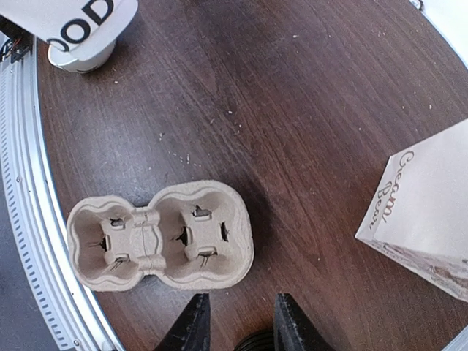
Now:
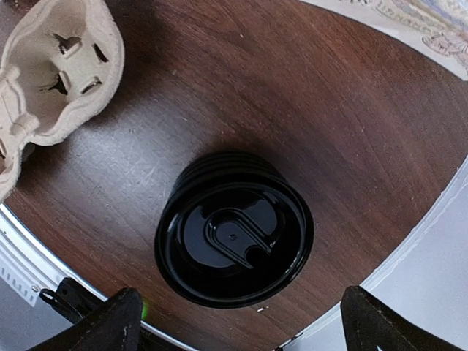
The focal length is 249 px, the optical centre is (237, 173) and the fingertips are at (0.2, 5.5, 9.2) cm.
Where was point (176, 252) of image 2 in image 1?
out of view
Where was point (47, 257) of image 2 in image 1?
[104, 328]
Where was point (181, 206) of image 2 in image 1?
out of view
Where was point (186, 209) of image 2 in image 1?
out of view
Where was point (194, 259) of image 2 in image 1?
out of view
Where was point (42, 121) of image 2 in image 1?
[168, 263]
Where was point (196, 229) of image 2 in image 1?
out of view
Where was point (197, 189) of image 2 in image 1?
out of view
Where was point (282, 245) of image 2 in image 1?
out of view
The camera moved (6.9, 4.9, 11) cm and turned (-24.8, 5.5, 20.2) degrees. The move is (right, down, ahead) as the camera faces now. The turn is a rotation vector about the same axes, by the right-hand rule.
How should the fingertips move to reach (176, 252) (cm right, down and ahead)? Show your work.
In image 1: out of view, so can't triangulate
Estimated depth ≈ 13.0 cm
Right of the camera ≈ -3.4 cm
Down from the camera ≈ 4.4 cm
From the fingertips = (right, down, depth) - fingertips = (-3.4, 4.4, 13.0) - (0.2, 5.5, 9.2) = (-3.6, -1.1, 3.8) cm
Between the fingers? no
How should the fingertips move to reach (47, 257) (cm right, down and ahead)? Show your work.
In image 1: (104, 328)
Lens distortion: too large to triangulate
Estimated depth ≈ 20.8 cm
Right of the camera ≈ -21.0 cm
Down from the camera ≈ 9.3 cm
From the fingertips = (right, down, depth) - fingertips = (-21.0, 9.3, 20.8) - (0.2, 5.5, 9.2) = (-21.2, 3.8, 11.6) cm
Between the fingers? no
